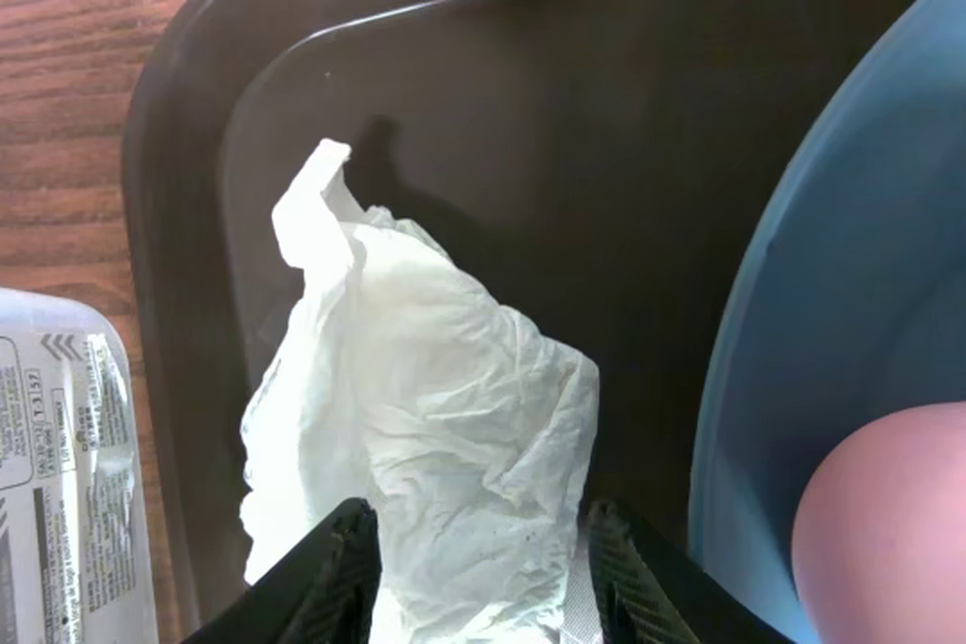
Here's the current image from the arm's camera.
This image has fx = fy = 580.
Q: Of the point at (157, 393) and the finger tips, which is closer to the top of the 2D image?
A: The point at (157, 393) is nearer the top of the 2D image than the finger tips.
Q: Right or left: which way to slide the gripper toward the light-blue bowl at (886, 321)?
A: Right.
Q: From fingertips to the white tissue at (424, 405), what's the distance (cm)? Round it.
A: The white tissue at (424, 405) is 2 centimetres away.
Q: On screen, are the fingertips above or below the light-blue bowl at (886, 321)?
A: The fingertips appear below the light-blue bowl at (886, 321) in the image.
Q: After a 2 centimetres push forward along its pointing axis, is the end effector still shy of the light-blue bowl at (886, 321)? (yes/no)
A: yes
